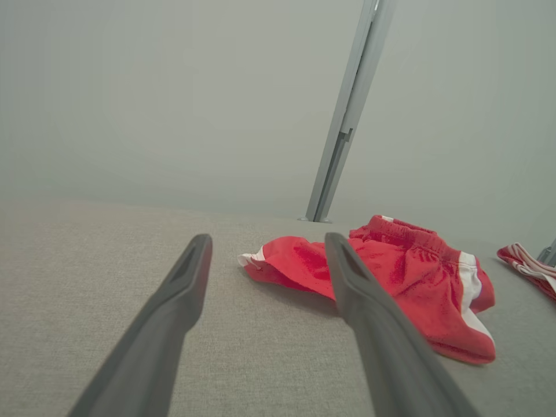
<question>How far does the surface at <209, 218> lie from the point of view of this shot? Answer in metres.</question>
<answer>0.429 m or so.</answer>
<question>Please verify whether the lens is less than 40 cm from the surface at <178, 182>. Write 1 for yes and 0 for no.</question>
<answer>0</answer>
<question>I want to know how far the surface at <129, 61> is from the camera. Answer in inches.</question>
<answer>Maybe 21.8 in.</answer>
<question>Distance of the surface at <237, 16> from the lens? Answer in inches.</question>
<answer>Approximately 22.3 in.</answer>
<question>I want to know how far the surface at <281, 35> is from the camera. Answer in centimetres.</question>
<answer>It's about 60.2 cm away.</answer>
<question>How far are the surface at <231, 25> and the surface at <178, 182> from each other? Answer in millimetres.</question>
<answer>Around 364 mm.</answer>
